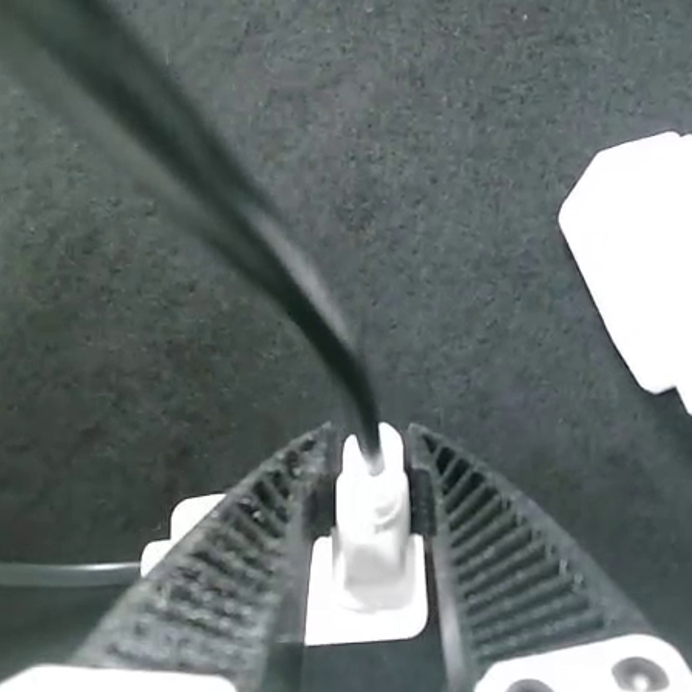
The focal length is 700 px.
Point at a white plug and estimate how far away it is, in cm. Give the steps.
Location: (654, 246)
Edge pixels: (645, 390), (686, 137)
Size in pixels = √((686 − 645)² + (390 − 137)²) = 256 px
Real size ≈ 5.3 cm
Depth = focal length × real size / size in pixels = 700 × 5.3 / 256 = 14.5 cm
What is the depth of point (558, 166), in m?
0.171
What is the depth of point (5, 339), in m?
0.166
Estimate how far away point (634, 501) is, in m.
0.151
